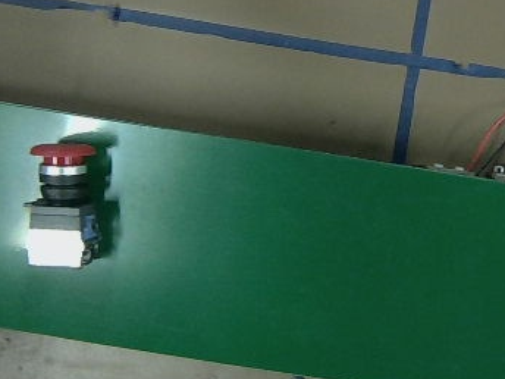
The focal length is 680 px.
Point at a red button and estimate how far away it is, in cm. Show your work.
Pixel: (57, 153)
Edges: (33, 154), (93, 154)
Size in pixels = 93 - 33 = 60 px
Physical size ~ 3.8 cm
Distance = focal length * physical size / size in pixels = 680 * 3.8 / 60 = 43.1 cm
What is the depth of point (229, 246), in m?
0.46
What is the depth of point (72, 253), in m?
0.43
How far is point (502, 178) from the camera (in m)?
0.46
